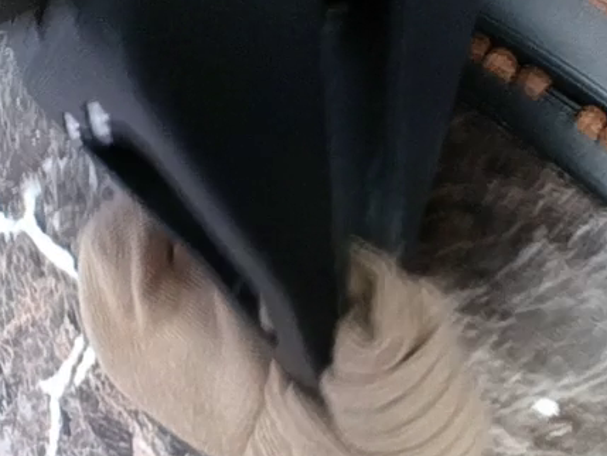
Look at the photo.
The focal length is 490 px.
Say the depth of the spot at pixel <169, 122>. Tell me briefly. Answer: 3.8 centimeters.
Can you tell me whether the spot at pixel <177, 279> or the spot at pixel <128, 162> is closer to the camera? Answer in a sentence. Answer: Pretty sure it's the spot at pixel <128, 162>.
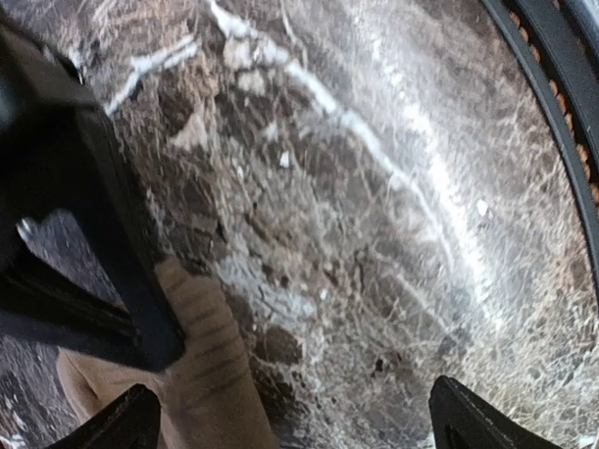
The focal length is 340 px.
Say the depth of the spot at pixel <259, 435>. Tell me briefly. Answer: 11.3 centimeters.
